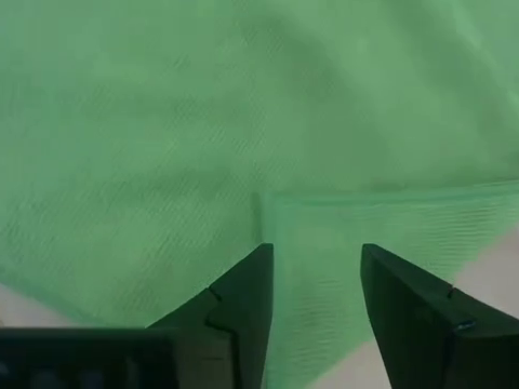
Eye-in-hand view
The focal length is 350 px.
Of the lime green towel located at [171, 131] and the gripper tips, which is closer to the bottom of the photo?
The gripper tips
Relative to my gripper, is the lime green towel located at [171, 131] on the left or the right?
Left
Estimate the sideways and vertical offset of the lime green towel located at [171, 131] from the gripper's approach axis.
Left by 0.057 m, up by 0.030 m
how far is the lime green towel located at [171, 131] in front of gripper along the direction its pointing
Approx. 0.047 m
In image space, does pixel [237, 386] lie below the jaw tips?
Yes
